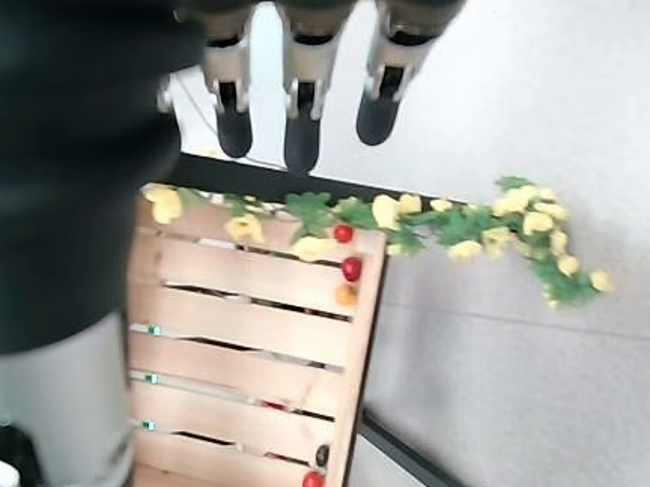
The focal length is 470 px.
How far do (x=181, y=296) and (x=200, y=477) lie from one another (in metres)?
0.236

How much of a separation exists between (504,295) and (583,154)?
0.729 feet

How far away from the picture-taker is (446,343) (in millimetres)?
841

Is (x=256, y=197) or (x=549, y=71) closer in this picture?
(x=256, y=197)

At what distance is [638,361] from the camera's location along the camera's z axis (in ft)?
2.126

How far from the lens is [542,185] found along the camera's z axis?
0.767 metres

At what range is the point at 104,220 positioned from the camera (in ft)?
0.187

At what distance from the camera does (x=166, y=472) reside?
579mm

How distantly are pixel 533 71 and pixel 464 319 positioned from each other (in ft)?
1.302

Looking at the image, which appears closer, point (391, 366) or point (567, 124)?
point (567, 124)

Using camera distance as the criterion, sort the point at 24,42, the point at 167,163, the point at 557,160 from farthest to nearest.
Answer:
the point at 557,160 → the point at 167,163 → the point at 24,42

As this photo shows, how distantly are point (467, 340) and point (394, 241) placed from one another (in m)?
0.376

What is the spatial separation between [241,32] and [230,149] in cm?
6.5

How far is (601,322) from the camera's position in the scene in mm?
684

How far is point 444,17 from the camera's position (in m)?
0.107

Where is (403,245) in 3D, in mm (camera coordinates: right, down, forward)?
(78, 3, 509)

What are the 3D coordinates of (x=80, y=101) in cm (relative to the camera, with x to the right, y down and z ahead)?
(-2.6, -1.5, 4.8)

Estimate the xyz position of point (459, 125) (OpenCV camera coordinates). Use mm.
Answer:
(226, -203, 888)

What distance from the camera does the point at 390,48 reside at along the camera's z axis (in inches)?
5.47

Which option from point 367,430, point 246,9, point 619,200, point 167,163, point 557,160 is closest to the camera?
point 167,163

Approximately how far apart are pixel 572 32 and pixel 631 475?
600 mm

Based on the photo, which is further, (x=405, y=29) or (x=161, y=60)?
(x=405, y=29)

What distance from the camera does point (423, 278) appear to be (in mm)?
895
